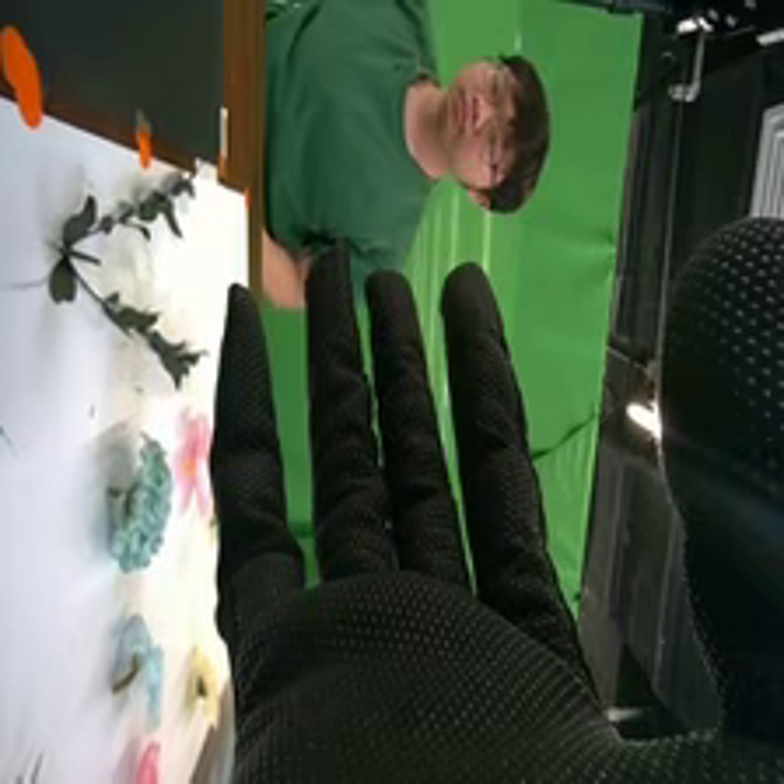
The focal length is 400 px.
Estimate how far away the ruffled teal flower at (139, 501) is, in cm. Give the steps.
True size: about 2.9 cm
Opposite edges: (117, 500), (169, 504)
Size in pixels = sqrt((169 - 117)^2 + (504 - 500)^2) = 52 px
Distance = focal length * true size / size in pixels = 400 * 2.9 / 52 = 22.3 cm
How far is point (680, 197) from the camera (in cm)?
228.7
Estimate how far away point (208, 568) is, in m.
0.372
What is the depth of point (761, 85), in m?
1.849
